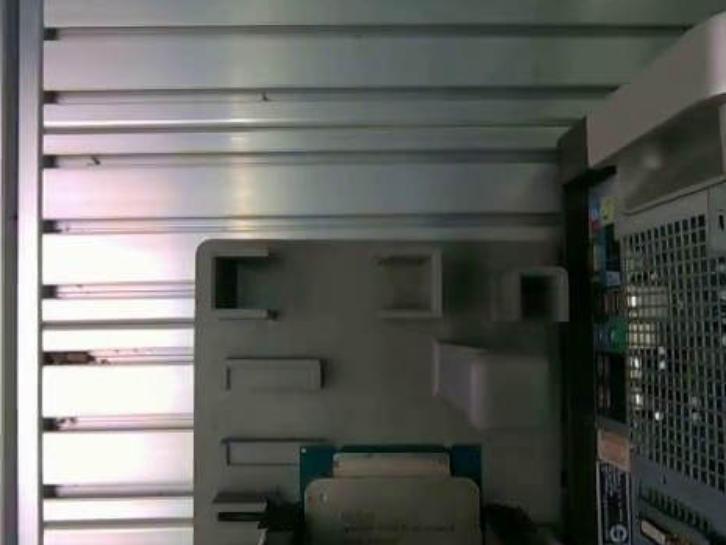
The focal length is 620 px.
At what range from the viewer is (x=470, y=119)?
38.4 cm

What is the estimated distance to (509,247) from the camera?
373 mm

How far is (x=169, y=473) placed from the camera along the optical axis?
1.188ft

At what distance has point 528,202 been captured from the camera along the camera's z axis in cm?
38.1

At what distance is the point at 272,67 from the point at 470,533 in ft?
1.023

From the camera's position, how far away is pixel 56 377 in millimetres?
364

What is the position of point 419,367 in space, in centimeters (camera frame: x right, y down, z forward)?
(3.3, 5.6, 36.6)

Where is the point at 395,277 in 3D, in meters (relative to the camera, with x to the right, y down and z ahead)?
(0.019, 0.003, 0.368)

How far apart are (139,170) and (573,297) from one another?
270mm

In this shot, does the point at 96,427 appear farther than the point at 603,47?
No

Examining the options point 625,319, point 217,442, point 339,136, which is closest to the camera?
point 625,319

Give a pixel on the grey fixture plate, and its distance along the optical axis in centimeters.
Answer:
(372, 333), 36.6 centimeters

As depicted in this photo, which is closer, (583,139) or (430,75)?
(583,139)

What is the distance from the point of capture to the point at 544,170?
0.383 metres

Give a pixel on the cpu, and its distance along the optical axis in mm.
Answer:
[391,542], 147 mm

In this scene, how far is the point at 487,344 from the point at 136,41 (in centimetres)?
28.2

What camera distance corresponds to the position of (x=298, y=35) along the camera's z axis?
384mm

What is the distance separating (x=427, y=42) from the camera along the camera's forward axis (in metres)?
0.386

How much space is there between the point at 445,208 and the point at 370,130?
0.217 ft
